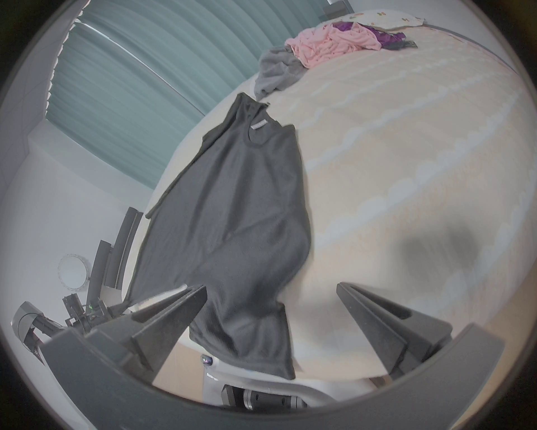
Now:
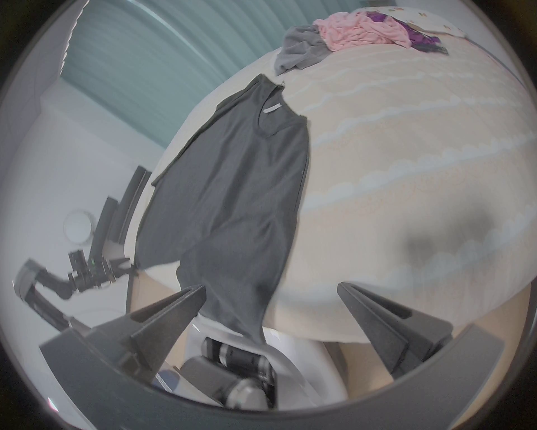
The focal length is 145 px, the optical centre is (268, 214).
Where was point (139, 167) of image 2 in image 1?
[130, 208]
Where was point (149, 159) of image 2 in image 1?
[139, 200]
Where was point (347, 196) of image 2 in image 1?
[379, 210]
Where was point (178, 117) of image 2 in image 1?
[165, 154]
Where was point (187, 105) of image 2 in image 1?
[173, 141]
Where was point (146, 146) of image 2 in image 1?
[136, 185]
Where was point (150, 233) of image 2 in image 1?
[147, 279]
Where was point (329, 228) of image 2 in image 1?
[369, 252]
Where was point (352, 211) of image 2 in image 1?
[390, 226]
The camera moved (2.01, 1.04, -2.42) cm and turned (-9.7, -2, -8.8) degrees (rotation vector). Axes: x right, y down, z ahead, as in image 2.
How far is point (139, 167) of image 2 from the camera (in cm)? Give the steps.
Match in image 1: (130, 208)
Lens distortion: too large to triangulate
Estimated depth: about 172.3 cm
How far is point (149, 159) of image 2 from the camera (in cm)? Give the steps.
Match in image 1: (139, 200)
Lens distortion: too large to triangulate
Estimated depth: about 191.8 cm
